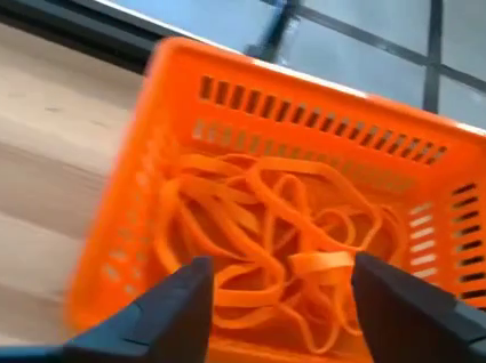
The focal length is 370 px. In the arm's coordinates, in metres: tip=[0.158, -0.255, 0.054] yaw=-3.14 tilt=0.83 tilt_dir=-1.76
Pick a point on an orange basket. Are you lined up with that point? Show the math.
Orange basket: at (303, 263)
Going straight down, the gripper lands at: (253, 302)
Gap right in the image: about 0.019 m
Gap up in the image: about 0.015 m
Image right, in the arm's axes = (cos(yaw), sin(yaw)) = (cos(-3.14), sin(-3.14)) = (-1.000, -0.002)
Image up, in the arm's axes = (-sin(yaw), cos(yaw)) = (0.002, -1.000)
Move = gap right * image right + gap up * image up = 0.019 * (-1.000, -0.002) + 0.015 * (0.002, -1.000) = (-0.019, -0.015) m
New position = tip + move = (0.158, -0.255) + (-0.019, -0.015) = (0.139, -0.270) m
Length of the move = sqrt((-0.019)^2 + (-0.015)^2) = 0.024 m
Lined up (within 0.02 m)? 0.024 >= 0.02, so no
